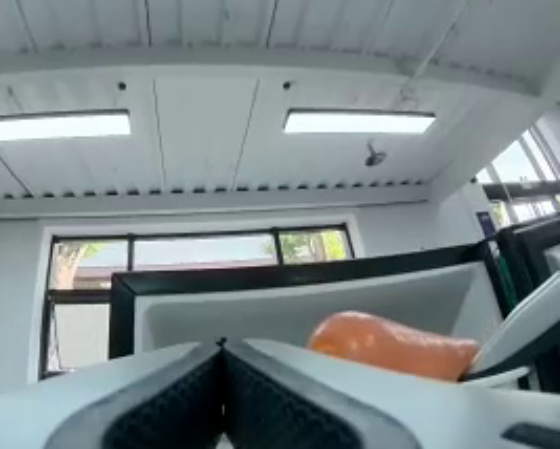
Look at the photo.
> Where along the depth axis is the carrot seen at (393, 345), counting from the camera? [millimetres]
135 mm
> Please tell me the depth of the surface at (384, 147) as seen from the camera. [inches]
128.6 in
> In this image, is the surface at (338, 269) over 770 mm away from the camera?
no
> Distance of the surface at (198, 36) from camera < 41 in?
no
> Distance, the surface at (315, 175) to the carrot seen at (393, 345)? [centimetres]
344.6 cm
